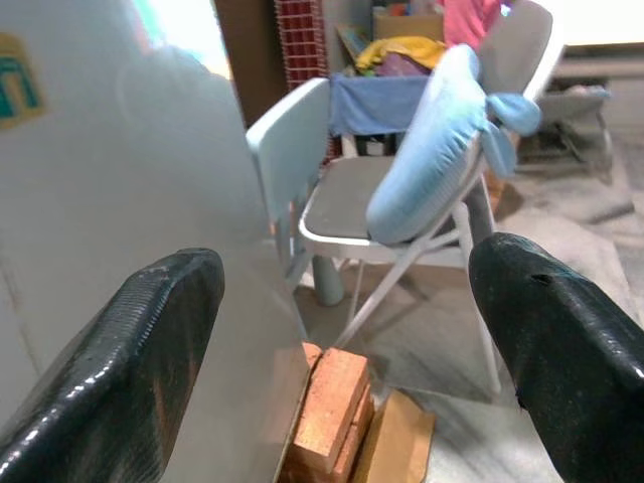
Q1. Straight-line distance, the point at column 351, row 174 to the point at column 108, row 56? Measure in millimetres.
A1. 724 mm

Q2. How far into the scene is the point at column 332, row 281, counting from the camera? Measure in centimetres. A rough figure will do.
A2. 120 cm

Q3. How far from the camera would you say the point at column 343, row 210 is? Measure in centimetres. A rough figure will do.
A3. 88 cm

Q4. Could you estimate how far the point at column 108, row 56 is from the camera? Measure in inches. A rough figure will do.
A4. 12 in

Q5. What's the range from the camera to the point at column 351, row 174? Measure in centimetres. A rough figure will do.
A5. 99 cm

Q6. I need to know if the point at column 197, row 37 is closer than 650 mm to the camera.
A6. yes

